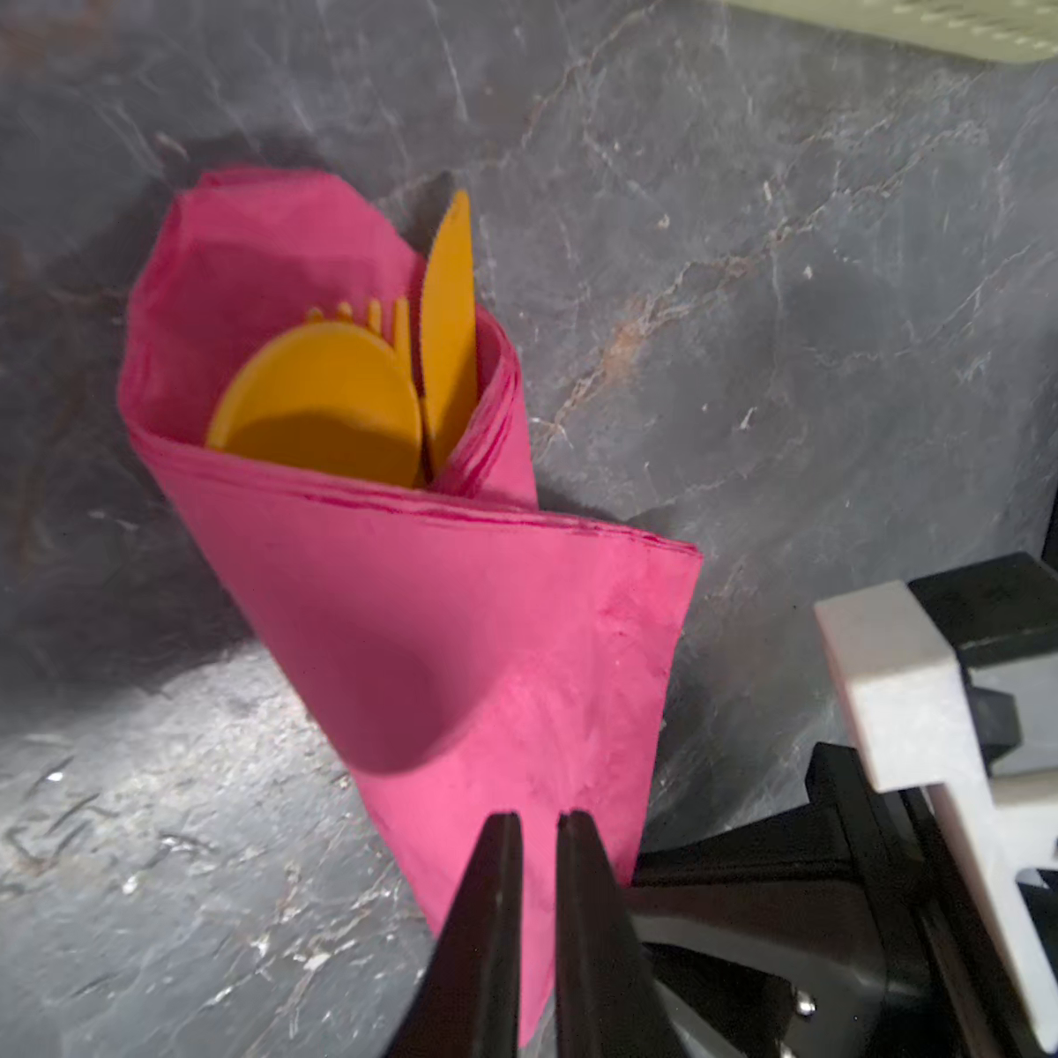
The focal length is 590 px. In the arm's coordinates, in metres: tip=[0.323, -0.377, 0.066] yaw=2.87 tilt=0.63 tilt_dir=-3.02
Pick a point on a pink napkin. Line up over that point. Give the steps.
Pink napkin: pixel (458, 725)
Where the gripper would land: (437, 740)
Error right in the image ≈ 0.006 m
Error up in the image ≈ 0.001 m
Image right, in the arm's axes = (cos(yaw), sin(yaw)) = (cos(2.87), sin(2.87)) = (-0.963, 0.268)
Image up, in the arm's axes = (-sin(yaw), cos(yaw)) = (-0.268, -0.963)
Move = error right × image right + error up × image up = 0.006 × (-0.963, 0.268) + 0.001 × (-0.268, -0.963) = (-0.006, 0.001) m
New position = tip + move = (0.323, -0.377) + (-0.006, 0.001) = (0.317, -0.376) m
Length of the move = √((-0.006)² + 0.001²) = 0.006 m
Lined up already (within 0.02 m)? 0.006 < 0.02, so yes
